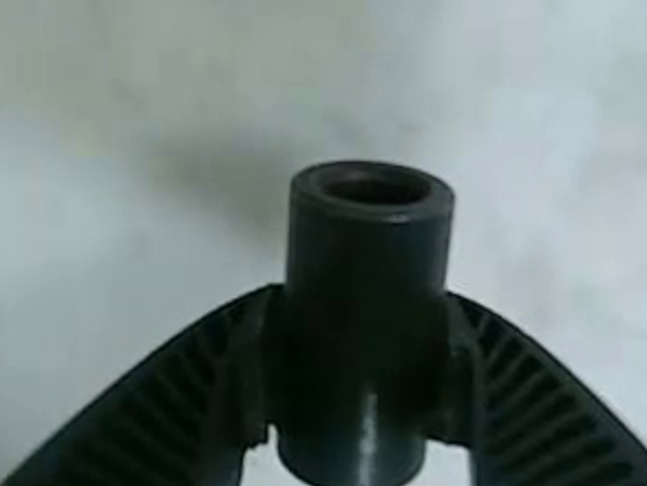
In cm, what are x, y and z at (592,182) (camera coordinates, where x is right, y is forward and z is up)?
(3.7, 13.6, 0.8)

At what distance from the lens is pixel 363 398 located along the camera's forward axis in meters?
0.120

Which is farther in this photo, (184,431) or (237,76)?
(237,76)

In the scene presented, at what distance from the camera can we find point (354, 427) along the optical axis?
121 mm

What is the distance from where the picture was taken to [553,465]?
0.099m

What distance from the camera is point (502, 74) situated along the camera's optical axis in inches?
5.17

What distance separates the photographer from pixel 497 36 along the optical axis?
0.425 ft

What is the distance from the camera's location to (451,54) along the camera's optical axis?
131mm

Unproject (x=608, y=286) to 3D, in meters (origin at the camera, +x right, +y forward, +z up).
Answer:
(0.041, 0.142, -0.006)

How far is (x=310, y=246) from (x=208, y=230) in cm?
3.1

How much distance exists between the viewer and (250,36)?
13.1 centimetres

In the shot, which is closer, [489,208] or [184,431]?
[184,431]

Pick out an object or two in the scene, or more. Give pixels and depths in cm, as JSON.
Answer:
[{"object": "black sleeve", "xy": [365, 303], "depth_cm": 11.5}]

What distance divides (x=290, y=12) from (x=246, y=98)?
1.3cm

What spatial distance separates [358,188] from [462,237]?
0.023 metres

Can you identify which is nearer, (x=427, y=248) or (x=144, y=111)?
(x=427, y=248)

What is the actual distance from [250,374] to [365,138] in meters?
0.037

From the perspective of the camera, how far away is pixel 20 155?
139mm
